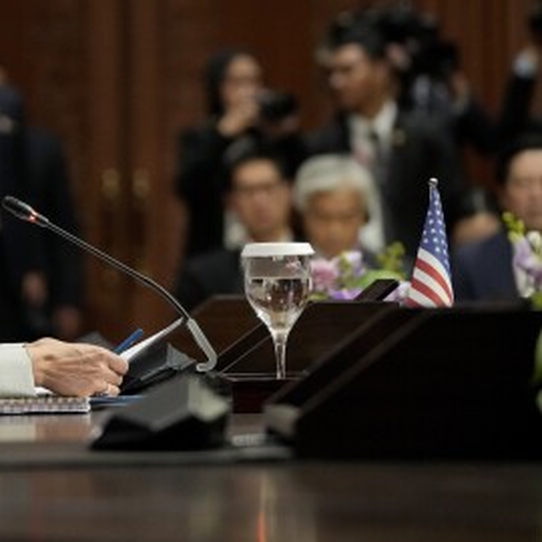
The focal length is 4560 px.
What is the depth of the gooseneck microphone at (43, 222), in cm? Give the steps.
Edges: (10, 196), (214, 366)
Actual size parallel to the image plane ≈ 34.6 cm
Apparent size = √((214 − 10)² + (366 − 196)²) = 266 px
Distance = focal length × actual size / apparent size = 4560 × 34.6 / 266 = 593.1 cm
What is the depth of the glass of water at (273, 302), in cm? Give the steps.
Edges: (279, 242), (279, 379)
Actual size parallel to the image plane ≈ 16.6 cm
Apparent size = 379 − 242 = 137 px
Distance = focal length × actual size / apparent size = 4560 × 16.6 / 137 = 552.5 cm
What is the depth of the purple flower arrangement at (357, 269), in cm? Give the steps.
Edges: (312, 272), (405, 272)
Actual size parallel to the image plane ≈ 14.2 cm
Apparent size = 405 − 312 = 93 px
Distance = focal length × actual size / apparent size = 4560 × 14.2 / 93 = 696.3 cm
